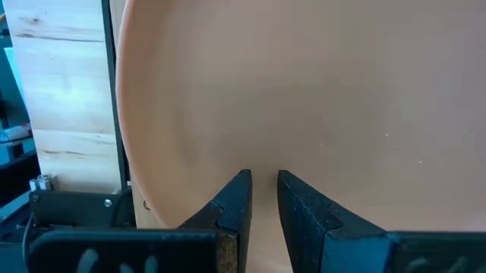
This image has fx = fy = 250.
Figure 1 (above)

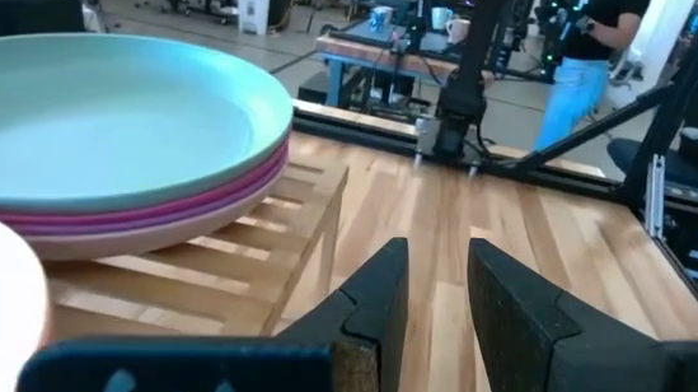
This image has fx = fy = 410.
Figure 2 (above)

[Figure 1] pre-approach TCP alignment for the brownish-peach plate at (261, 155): left 0cm, up 1cm
